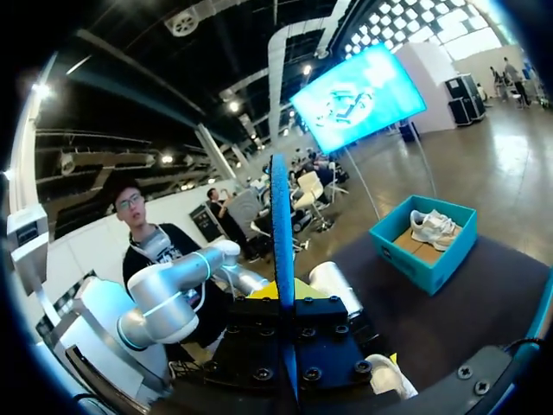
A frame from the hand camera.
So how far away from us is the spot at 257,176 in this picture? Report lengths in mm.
6707 millimetres.
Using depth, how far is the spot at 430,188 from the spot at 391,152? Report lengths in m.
2.947 metres.
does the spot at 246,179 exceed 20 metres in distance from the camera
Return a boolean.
False
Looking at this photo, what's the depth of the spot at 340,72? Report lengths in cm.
109.9 centimetres.
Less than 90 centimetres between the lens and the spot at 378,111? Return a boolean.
False
